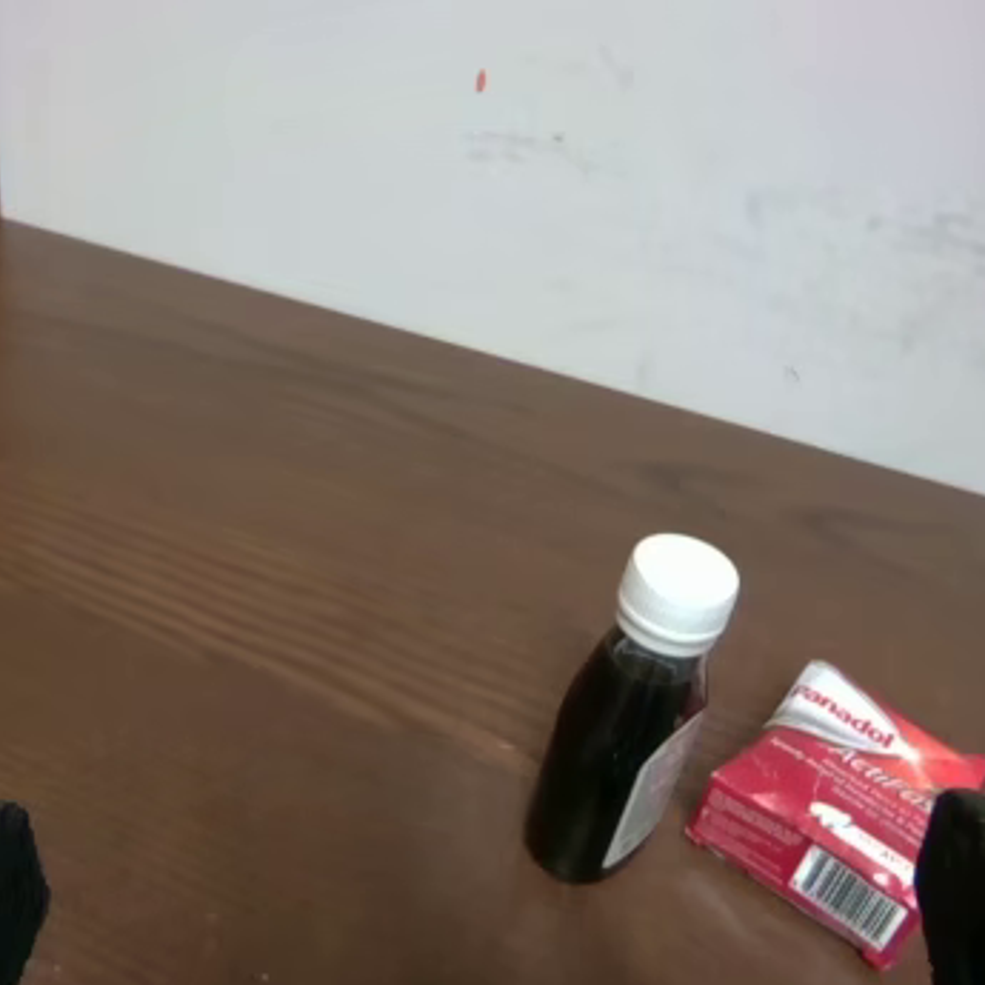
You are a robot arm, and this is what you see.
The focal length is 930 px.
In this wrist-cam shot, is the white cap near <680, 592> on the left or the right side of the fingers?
Right.
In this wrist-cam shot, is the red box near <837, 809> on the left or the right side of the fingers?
Right.
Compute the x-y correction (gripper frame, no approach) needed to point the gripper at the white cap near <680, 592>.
Right 2.3 in, then down 2.0 in.
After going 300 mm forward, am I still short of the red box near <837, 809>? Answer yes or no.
No.
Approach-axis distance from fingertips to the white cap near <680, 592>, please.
About 5.4 in.
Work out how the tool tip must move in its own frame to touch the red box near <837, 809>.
Right 4.7 in, then down 5.3 in, then forward 5.8 in.
